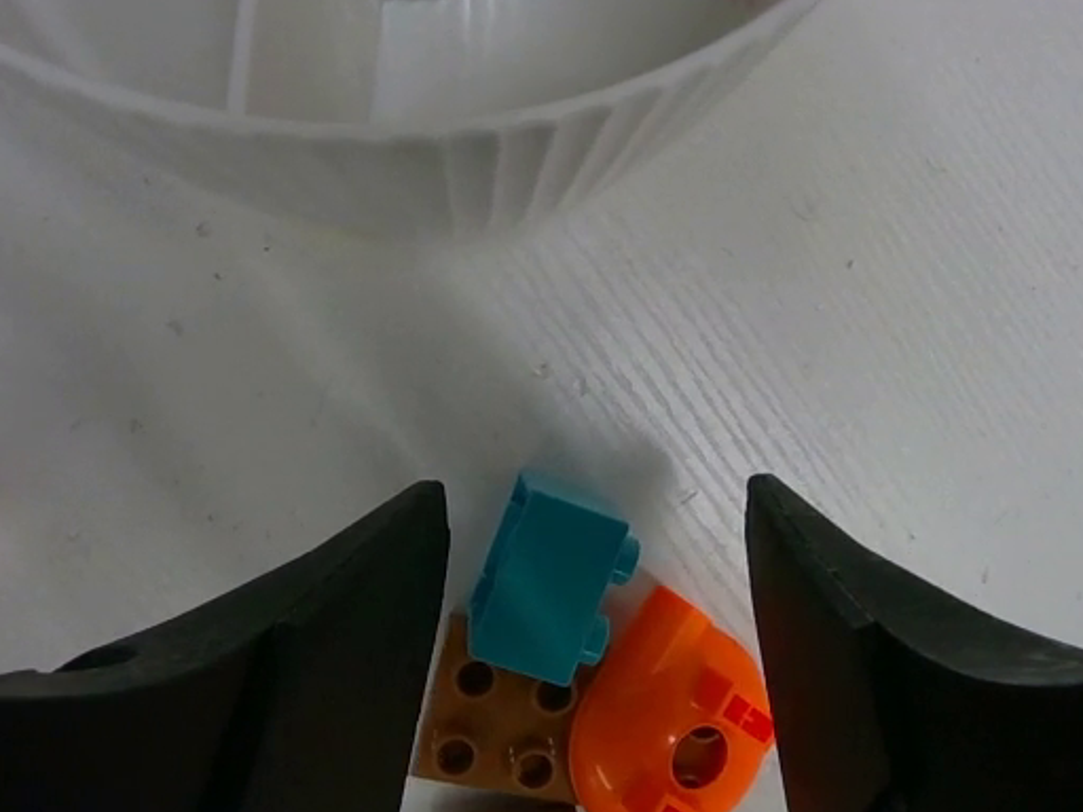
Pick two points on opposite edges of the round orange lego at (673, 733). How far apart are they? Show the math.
True size: about 4.0 cm
Edge pixels: (592, 680), (750, 784)
Size in the image = sqrt((750 - 592)^2 + (784 - 680)^2) = 189 px
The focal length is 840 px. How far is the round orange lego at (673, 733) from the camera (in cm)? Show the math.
Depth = focal length * true size / size in the image = 840 * 4.0 / 189 = 17.8 cm
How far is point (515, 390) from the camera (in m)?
0.18
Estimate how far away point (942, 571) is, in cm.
19.5
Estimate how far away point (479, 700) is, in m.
0.16
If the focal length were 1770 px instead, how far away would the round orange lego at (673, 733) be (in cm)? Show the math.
Depth = focal length * true size / size in the image = 1770 * 4.0 / 189 = 37.5 cm
